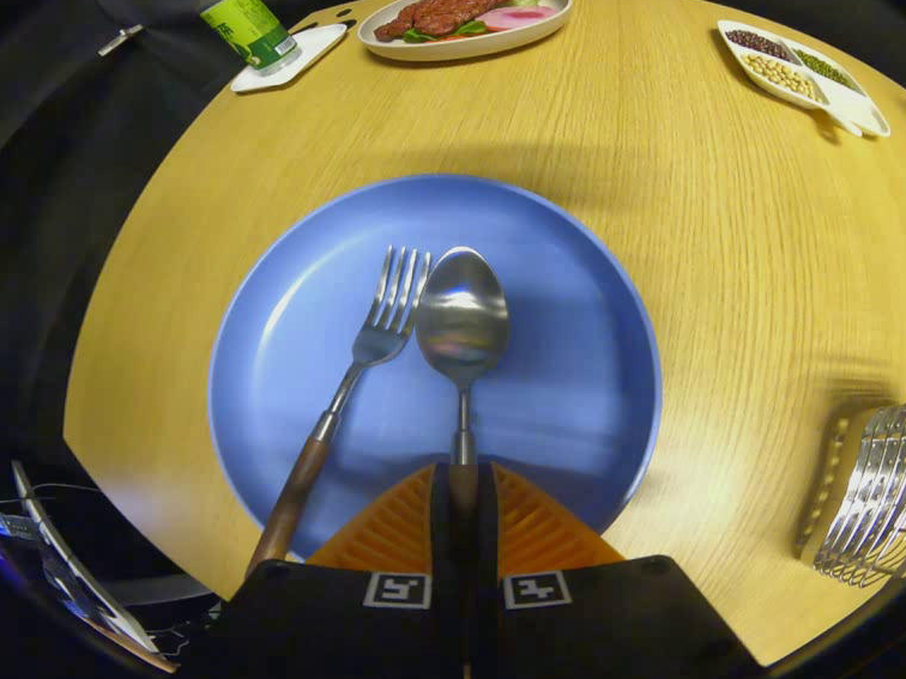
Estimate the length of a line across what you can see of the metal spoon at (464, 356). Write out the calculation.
True span: about 3.2 cm
Edges: (424, 356), (501, 356)
Span in the image = 501 - 424 = 77 px
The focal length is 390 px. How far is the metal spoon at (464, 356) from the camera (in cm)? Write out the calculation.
Depth = focal length * true span / span in the image = 390 * 3.2 / 77 = 16.2 cm
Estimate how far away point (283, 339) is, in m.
0.190
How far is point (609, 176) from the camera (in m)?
0.189
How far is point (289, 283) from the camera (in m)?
0.194
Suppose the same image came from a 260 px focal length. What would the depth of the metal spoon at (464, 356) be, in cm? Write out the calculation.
Depth = focal length * true span / span in the image = 260 * 3.2 / 77 = 10.8 cm
